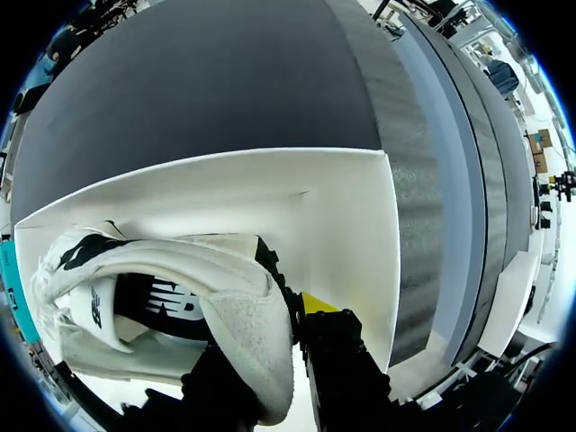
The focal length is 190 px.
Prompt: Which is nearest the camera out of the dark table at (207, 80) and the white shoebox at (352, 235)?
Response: the white shoebox

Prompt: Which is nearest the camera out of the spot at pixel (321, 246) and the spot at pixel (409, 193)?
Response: the spot at pixel (321, 246)

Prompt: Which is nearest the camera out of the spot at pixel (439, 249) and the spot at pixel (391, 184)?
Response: the spot at pixel (391, 184)

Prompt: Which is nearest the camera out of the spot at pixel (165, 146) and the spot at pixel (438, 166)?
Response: the spot at pixel (165, 146)

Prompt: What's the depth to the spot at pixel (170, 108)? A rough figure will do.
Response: 7 inches

